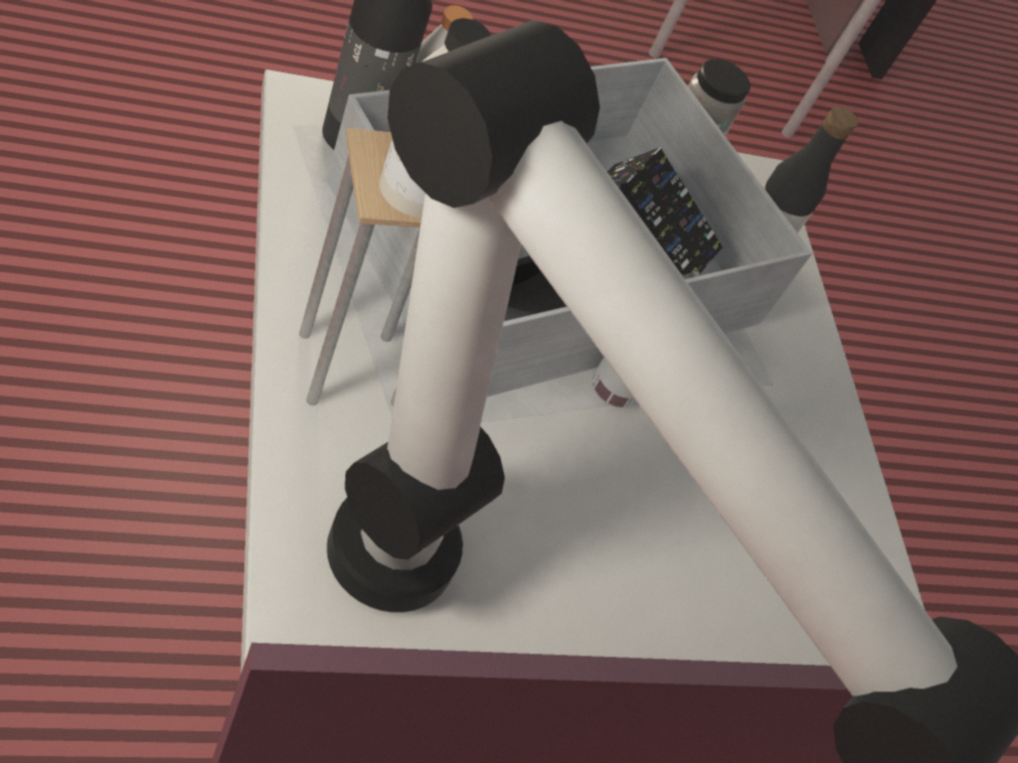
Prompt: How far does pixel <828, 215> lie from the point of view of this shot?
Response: ~113.0 in.

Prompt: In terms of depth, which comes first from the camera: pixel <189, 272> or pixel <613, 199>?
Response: Pixel <613, 199>.

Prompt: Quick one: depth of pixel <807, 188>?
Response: ~50.9 in.

